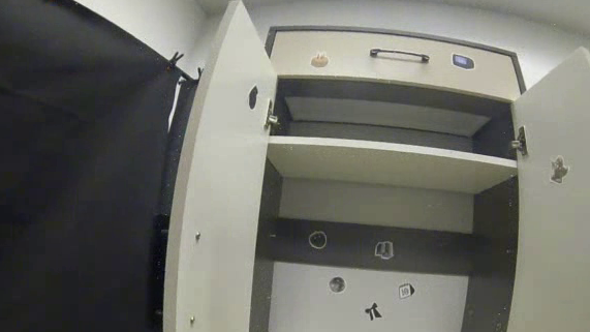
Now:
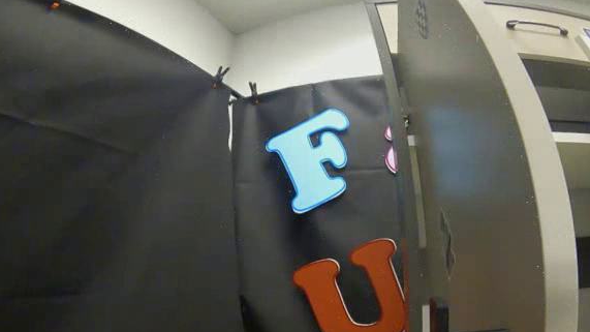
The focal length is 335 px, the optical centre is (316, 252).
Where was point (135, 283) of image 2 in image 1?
[73, 223]
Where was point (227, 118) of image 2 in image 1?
[173, 96]
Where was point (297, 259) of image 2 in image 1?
hidden
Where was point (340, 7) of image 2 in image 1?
[307, 2]
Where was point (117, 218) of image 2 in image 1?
[68, 171]
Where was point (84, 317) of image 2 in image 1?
[32, 243]
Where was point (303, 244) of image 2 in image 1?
hidden
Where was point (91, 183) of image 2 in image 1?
[54, 143]
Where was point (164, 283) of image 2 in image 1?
[94, 225]
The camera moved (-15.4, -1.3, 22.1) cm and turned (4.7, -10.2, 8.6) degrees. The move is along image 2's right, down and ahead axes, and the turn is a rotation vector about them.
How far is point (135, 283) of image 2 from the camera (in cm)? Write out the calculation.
Match in image 1: (73, 223)
Lens distortion: too large to triangulate
Estimated depth: about 68.2 cm
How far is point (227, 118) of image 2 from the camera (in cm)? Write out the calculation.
Match in image 1: (173, 96)
Lens distortion: too large to triangulate
Estimated depth: about 102.6 cm
